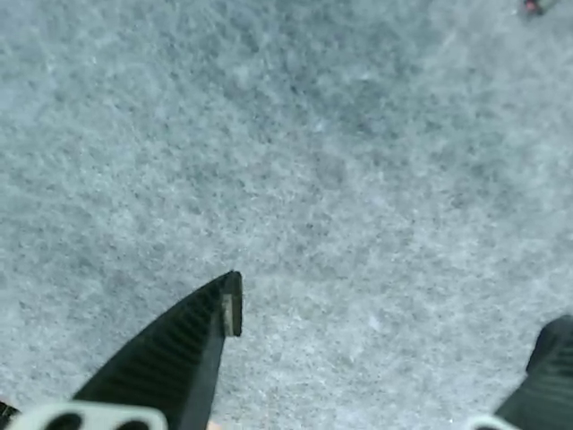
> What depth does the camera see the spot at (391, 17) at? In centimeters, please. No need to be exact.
11 cm.
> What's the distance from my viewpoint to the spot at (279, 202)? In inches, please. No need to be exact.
5 in.
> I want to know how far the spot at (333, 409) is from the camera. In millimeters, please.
184 mm.
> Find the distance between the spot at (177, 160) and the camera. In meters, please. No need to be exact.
0.13 m.
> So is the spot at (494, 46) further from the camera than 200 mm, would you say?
No.
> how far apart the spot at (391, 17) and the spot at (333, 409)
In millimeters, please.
160 mm.
